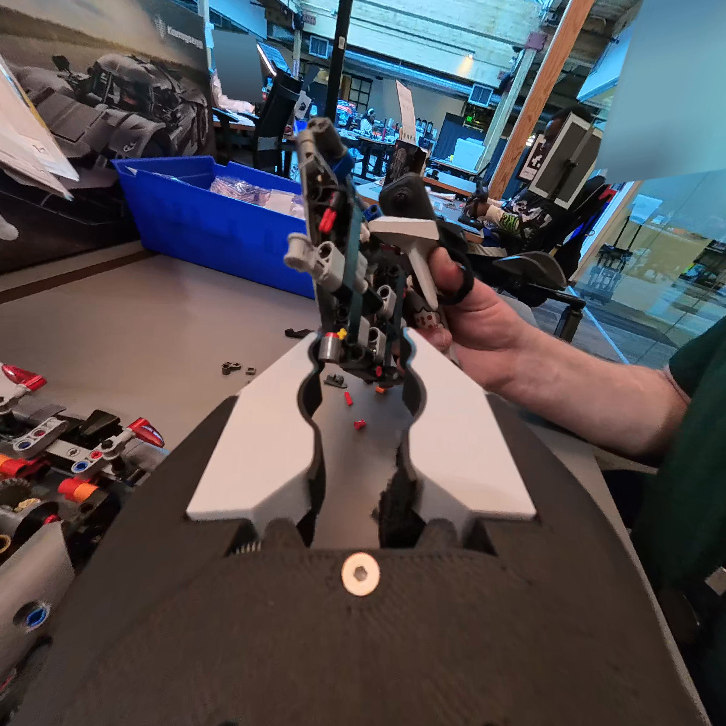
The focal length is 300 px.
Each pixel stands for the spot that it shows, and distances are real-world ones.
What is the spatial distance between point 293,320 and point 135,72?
35.3 centimetres

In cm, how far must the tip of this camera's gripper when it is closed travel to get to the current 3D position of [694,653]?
28.9

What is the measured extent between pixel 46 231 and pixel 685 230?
4.654 meters

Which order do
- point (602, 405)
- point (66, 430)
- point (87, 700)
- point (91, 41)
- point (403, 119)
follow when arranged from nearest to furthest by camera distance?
1. point (87, 700)
2. point (66, 430)
3. point (602, 405)
4. point (91, 41)
5. point (403, 119)

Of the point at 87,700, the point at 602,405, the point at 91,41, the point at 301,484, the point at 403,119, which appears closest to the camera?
the point at 87,700

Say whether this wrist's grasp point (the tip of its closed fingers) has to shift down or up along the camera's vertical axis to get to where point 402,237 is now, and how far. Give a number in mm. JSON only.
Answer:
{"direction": "up", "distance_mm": 60}

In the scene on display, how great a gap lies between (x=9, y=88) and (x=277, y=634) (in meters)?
0.371

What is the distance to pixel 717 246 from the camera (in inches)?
118.74

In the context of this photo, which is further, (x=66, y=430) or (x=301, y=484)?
(x=66, y=430)

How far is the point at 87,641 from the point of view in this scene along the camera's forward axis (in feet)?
0.149

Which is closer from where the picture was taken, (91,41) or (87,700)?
(87,700)

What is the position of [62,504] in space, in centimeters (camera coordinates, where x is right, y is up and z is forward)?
(-16.7, -7.8, 16.9)

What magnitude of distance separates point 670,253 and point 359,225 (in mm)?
4600

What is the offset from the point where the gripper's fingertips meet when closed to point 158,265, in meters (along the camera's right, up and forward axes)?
(-0.266, 0.112, 0.245)

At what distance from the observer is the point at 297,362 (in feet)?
0.354

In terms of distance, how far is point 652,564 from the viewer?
0.786 ft

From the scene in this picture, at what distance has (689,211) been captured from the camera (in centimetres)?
288.7

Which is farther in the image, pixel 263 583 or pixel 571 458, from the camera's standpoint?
pixel 571 458

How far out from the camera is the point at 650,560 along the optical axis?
24.2 cm

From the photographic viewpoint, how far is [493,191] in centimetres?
338.9

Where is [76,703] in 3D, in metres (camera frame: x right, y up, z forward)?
(-0.035, -0.042, 0.038)

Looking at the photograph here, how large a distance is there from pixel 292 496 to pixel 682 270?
473.1cm

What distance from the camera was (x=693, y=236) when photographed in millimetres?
3043

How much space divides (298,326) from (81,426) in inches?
8.72

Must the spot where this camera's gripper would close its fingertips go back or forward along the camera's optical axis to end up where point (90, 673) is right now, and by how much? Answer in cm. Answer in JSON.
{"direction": "back", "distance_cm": 10.9}

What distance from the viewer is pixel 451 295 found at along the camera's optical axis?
0.746 ft

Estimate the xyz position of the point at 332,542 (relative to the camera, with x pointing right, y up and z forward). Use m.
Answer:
(-0.019, -0.112, 0.190)
